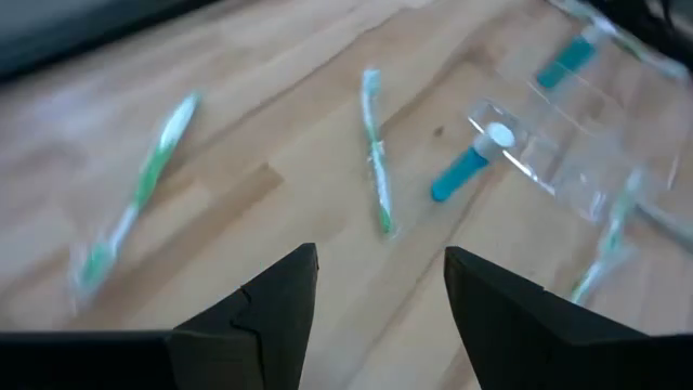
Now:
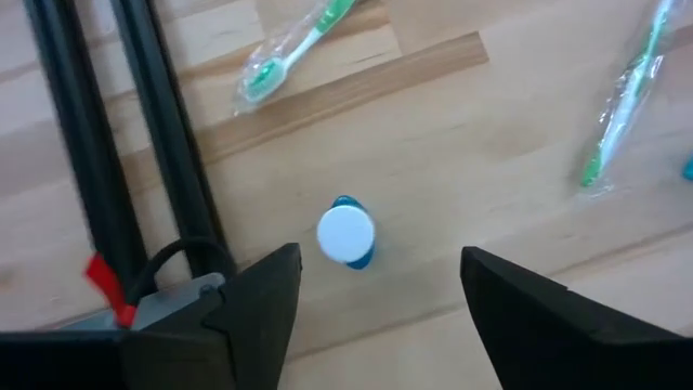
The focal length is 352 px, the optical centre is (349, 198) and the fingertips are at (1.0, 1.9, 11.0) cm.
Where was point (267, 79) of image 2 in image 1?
[98, 263]
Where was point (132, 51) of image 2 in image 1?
out of view
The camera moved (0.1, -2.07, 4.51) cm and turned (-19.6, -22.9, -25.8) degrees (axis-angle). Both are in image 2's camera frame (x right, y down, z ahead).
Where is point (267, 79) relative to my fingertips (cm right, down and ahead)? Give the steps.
Match in image 1: (98, 263)
Lens distortion: small, but the point shifts too little to triangulate reliably
Estimated depth ≈ 22.1 cm
Right of the camera = (x - centre x) · depth / focal length = (267 - 349) · 22.1 / 352 = -5.1 cm
Down from the camera = (y - centre y) · depth / focal length = (79 - 198) · 22.1 / 352 = -7.5 cm
From the fingertips = (right, down, depth) - fingertips = (-5.1, -7.5, 22.1) - (1.0, 1.9, 11.0) = (-6.1, -9.4, 11.1) cm
Between the fingers? no
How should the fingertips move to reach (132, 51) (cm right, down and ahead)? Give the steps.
Match in image 1: out of view, so can't triangulate
Estimated depth ≈ 22.0 cm
Right of the camera ≈ -13.7 cm
Down from the camera ≈ -9.3 cm
From the fingertips = (right, down, depth) - fingertips = (-13.7, -9.3, 22.0) - (1.0, 1.9, 11.0) = (-14.7, -11.2, 11.0) cm
Between the fingers? no
